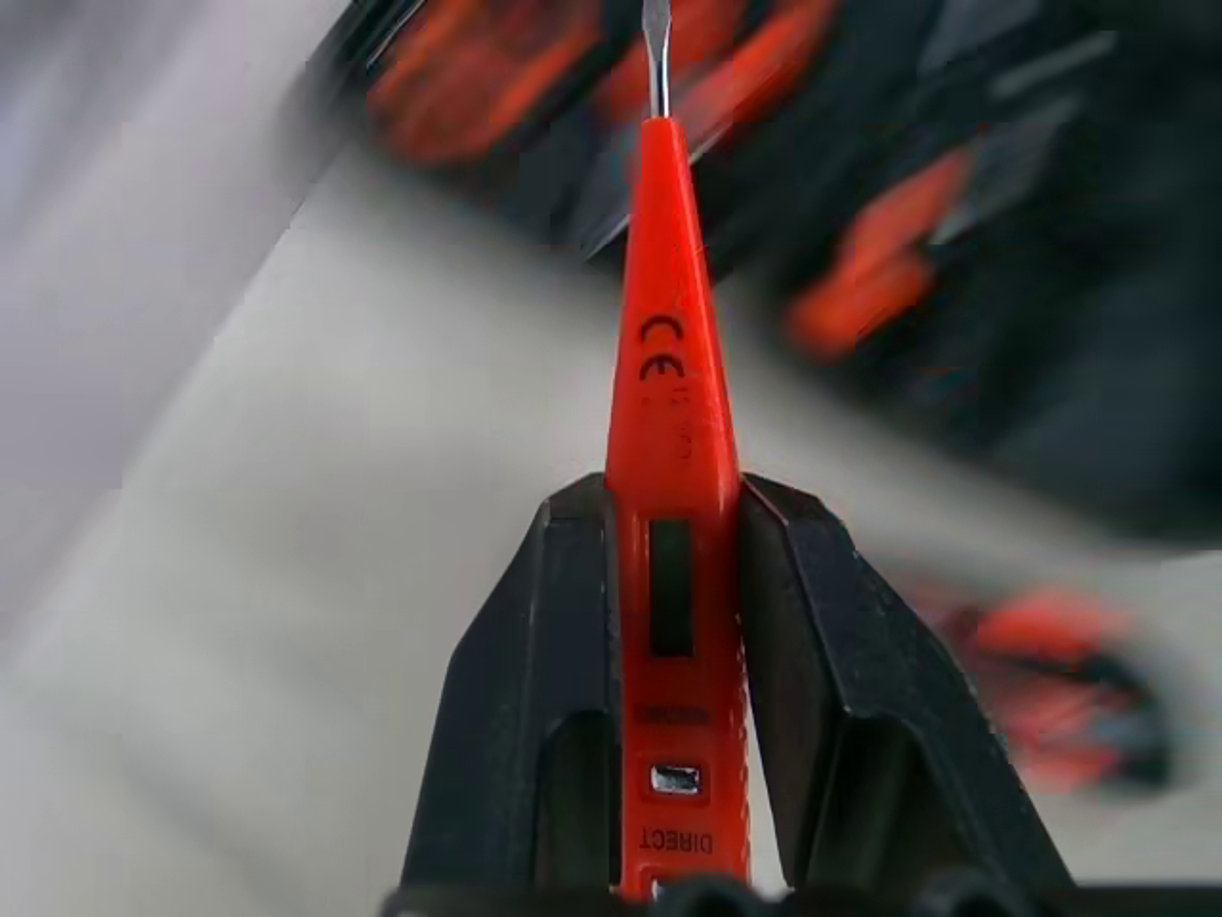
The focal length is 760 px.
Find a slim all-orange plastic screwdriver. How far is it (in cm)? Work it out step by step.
Location: (669, 381)
Edges: (605, 468), (735, 465)
Size in pixels = sqrt((735 - 605)**2 + (468 - 465)**2) = 130 px
Actual size ~ 1.5 cm
Depth = focal length * actual size / size in pixels = 760 * 1.5 / 130 = 8.8 cm
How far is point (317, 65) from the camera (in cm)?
21.4
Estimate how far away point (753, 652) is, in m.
0.084
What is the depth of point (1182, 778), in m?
0.165
